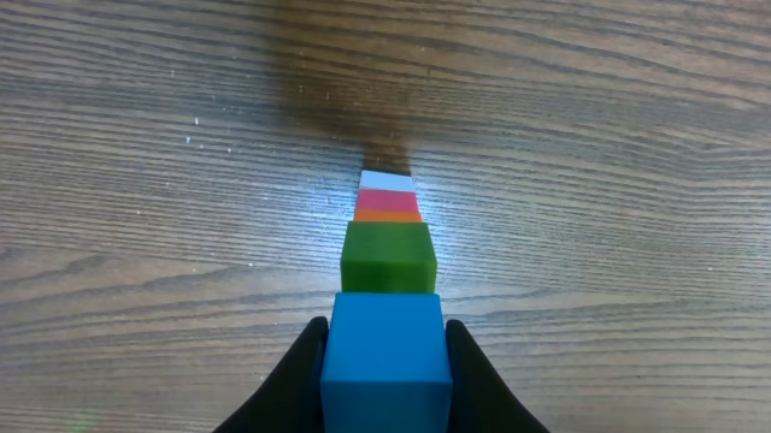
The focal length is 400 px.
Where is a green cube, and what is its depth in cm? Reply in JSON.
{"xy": [389, 257], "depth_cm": 11.5}
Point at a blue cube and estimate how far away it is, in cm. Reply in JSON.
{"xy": [387, 379], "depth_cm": 7.8}
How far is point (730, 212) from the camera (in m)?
0.210
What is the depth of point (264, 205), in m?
0.208
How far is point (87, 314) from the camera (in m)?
0.234
